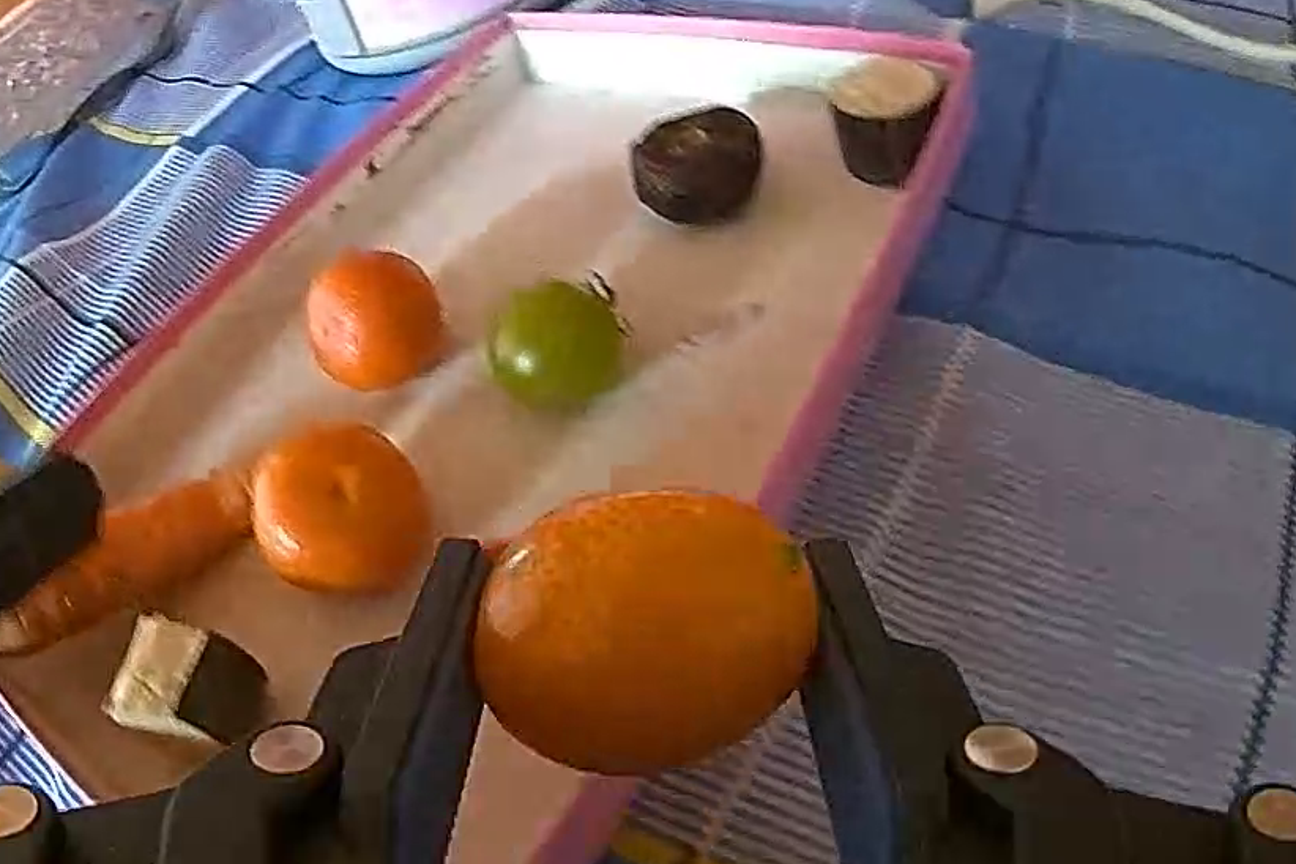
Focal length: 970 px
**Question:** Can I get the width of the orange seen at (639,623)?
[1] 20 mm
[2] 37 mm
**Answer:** [2]

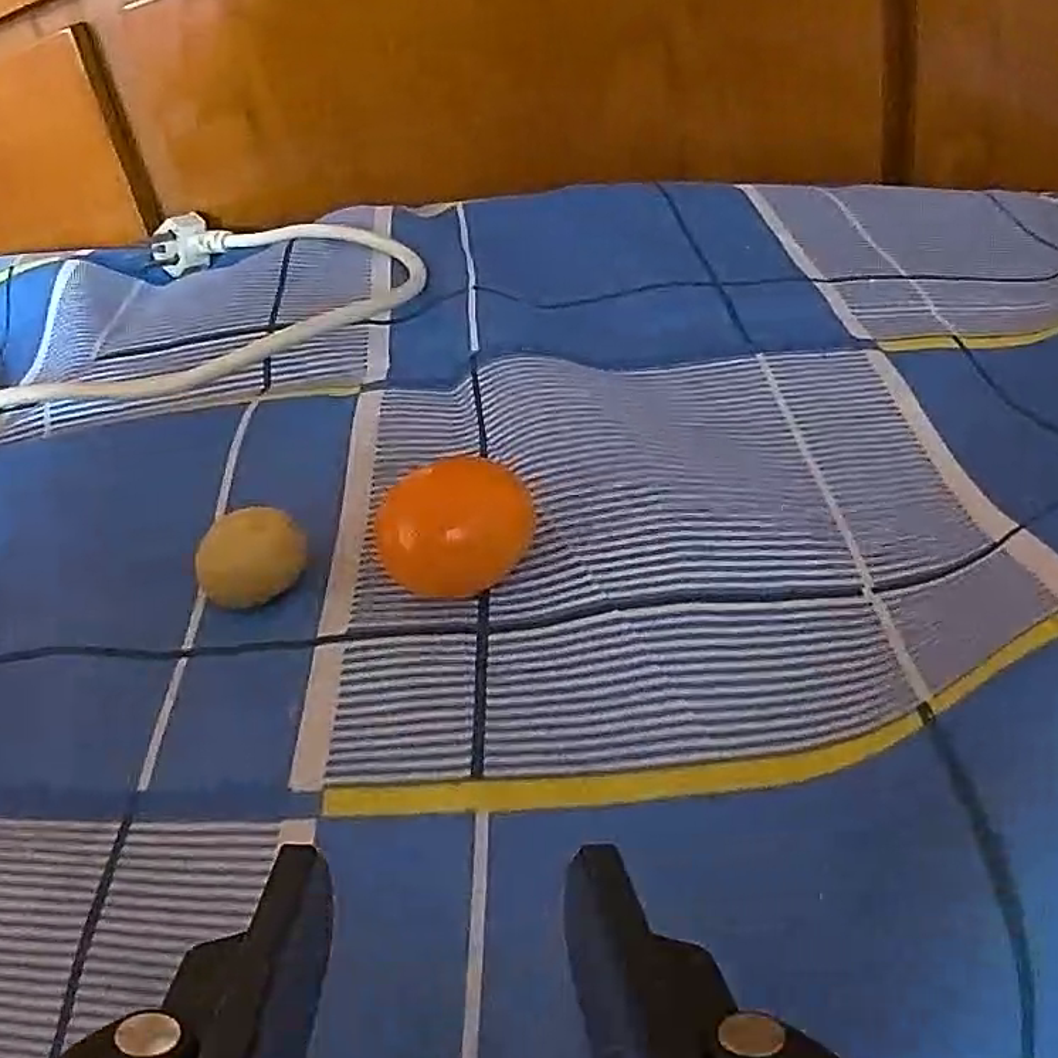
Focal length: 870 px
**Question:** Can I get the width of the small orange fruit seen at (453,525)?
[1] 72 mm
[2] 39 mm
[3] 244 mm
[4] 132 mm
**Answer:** [2]

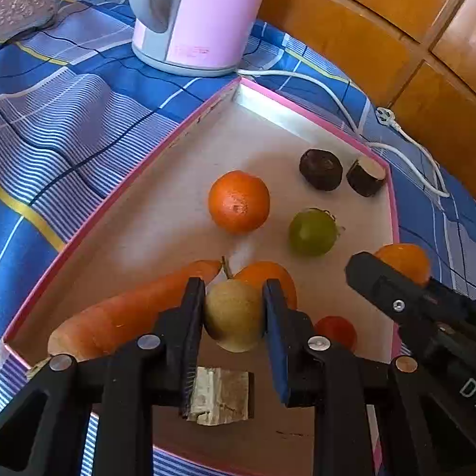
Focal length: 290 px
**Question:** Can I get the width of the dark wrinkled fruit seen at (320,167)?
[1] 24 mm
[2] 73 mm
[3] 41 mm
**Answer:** [3]

